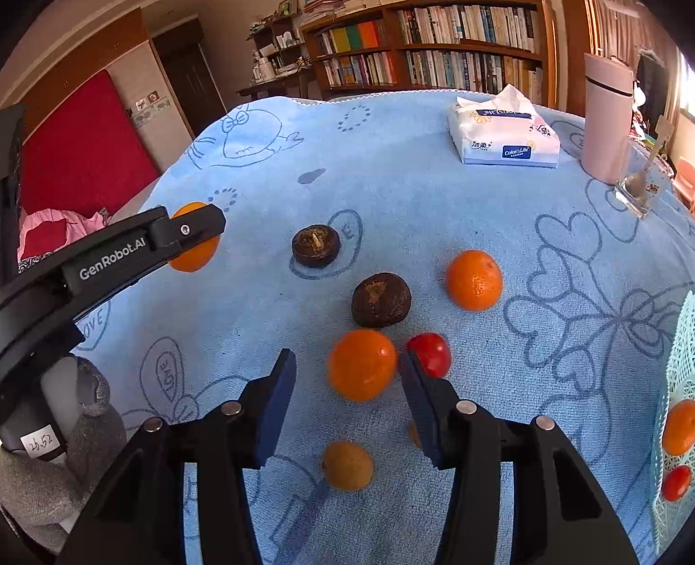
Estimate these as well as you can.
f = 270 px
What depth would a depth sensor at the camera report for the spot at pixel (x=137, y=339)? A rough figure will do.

About 218mm.

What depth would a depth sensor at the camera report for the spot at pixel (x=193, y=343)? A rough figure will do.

About 205mm.

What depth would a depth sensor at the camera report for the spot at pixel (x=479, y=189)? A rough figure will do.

About 234mm.

